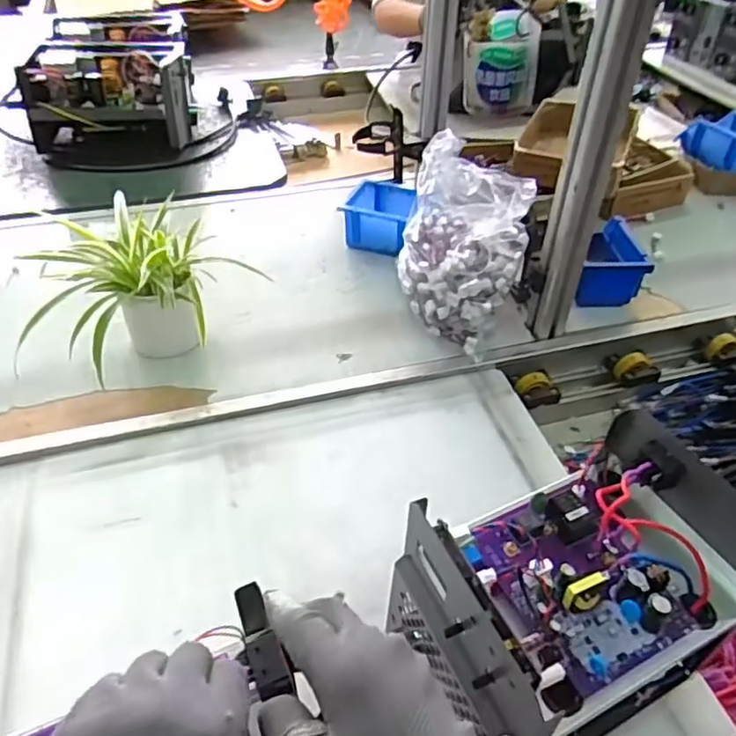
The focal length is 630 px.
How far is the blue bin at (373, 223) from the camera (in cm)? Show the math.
Endpoints: (339, 208), (413, 208)
Real span ≈ 11.8 cm
Span in pixels = 413 − 339 = 74 px
Depth = focal length × real span / span in pixels = 630 × 11.8 / 74 = 100.5 cm
